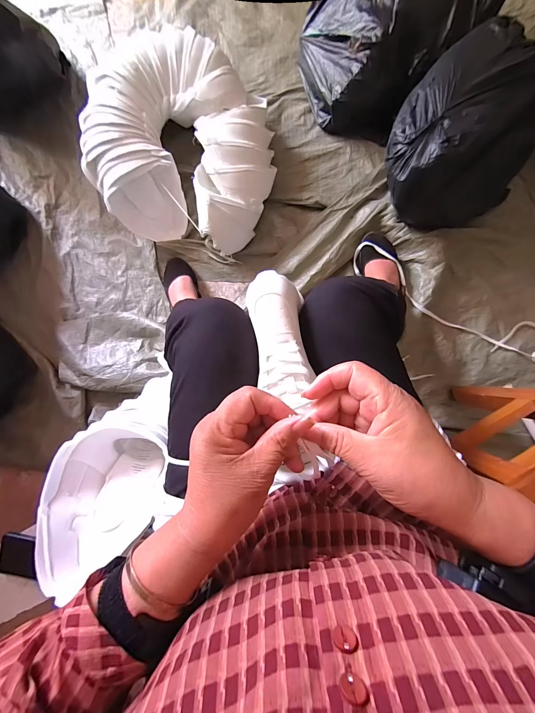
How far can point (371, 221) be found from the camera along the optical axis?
2.563 feet

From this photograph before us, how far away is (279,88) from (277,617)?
115.5 centimetres

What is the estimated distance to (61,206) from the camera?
885 mm

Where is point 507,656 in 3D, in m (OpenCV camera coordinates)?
(0.121, 0.151, 0.150)

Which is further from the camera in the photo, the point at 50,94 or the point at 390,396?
the point at 50,94

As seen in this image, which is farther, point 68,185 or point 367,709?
point 68,185

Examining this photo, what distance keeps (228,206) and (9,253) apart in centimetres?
64.7

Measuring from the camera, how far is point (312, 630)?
0.564 ft

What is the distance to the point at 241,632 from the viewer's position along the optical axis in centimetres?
18.1

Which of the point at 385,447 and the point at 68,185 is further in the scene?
the point at 68,185

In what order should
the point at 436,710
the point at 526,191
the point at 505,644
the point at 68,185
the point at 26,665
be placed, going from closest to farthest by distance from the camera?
the point at 436,710 < the point at 505,644 < the point at 26,665 < the point at 526,191 < the point at 68,185

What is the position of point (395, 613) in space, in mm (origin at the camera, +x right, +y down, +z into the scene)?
(74, 149, 172)

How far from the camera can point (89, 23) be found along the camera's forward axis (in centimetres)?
92.7

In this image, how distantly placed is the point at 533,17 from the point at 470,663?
1452 mm

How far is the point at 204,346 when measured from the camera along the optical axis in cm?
34.7

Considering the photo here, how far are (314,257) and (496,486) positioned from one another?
69.6 centimetres

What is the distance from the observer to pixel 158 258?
0.847 metres

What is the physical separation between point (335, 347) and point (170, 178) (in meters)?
0.715

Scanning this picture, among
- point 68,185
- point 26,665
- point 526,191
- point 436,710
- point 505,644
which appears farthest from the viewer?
point 68,185

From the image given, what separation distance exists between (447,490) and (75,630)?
0.874 feet

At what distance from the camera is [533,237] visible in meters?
0.803

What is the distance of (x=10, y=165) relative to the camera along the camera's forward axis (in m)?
0.906

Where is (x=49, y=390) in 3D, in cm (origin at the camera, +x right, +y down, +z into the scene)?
(-60.1, 9.4, 82.1)
